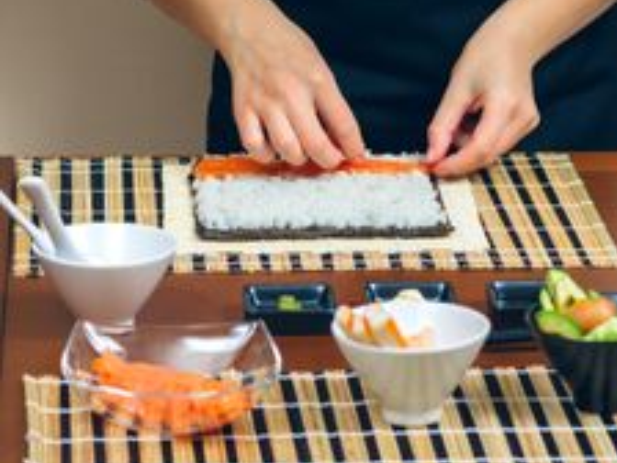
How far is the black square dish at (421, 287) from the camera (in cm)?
246.8
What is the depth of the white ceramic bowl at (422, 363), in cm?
224.9
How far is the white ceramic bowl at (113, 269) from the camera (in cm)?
240.1
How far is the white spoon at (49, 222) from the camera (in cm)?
246.3
